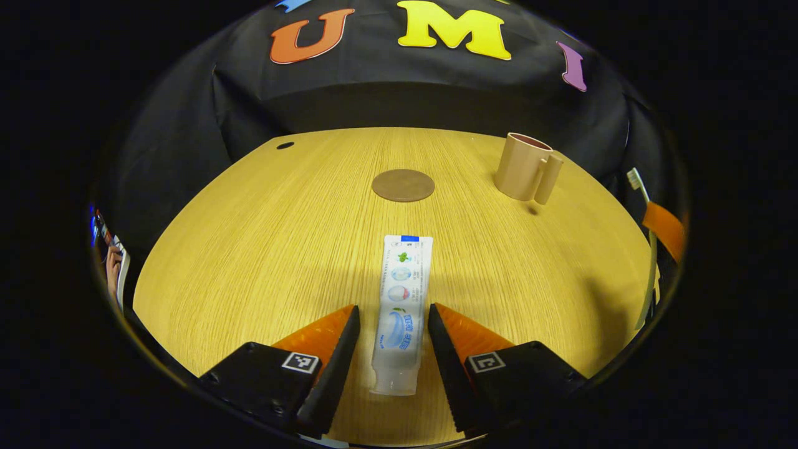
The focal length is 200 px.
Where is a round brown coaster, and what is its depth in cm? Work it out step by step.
Position in the image: (403, 185)
Edge pixels: (371, 185), (434, 185)
Size in the image = 434 - 371 = 63 px
True size ≈ 9.9 cm
Distance = focal length * true size / size in the image = 200 * 9.9 / 63 = 31.4 cm
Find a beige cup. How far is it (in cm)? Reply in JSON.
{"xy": [522, 175], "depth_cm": 25.2}
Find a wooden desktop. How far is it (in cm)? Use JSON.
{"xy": [261, 249], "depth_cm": 20.9}
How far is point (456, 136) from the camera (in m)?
0.505
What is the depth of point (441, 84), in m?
0.417
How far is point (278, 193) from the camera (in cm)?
29.6
